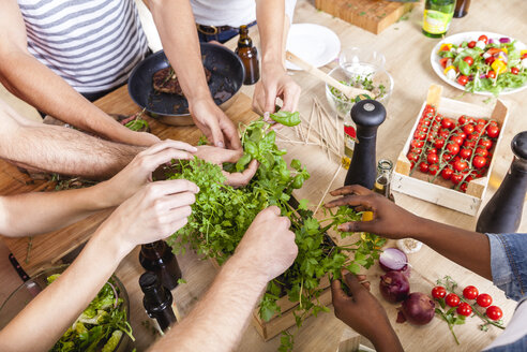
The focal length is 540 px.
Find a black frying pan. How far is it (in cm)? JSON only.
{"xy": [179, 103], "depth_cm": 141.2}
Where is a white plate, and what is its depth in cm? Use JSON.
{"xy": [312, 44], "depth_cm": 157.3}
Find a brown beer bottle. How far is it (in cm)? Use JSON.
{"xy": [247, 57], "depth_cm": 147.1}
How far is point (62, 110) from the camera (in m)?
1.301
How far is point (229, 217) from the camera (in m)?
1.038
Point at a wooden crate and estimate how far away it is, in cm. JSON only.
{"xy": [440, 185], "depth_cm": 123.3}
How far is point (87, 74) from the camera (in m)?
1.524
